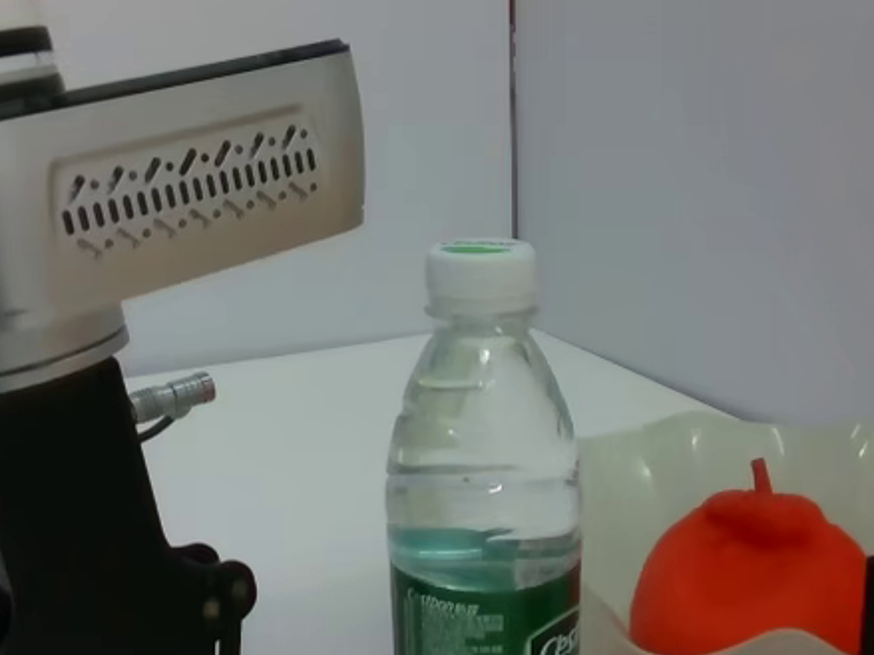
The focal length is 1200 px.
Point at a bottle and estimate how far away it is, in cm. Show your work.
Location: (482, 456)
Edge pixels: (390, 536), (579, 528)
Span in the image = sqrt((579 - 390)**2 + (536 - 528)**2) = 189 px
Physical span ~ 5.6 cm
Distance from the camera = focal length * physical span / span in the image = 1200 * 5.6 / 189 = 35.6 cm
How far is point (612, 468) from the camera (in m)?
0.534
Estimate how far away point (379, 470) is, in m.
0.666
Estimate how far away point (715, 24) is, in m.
0.698
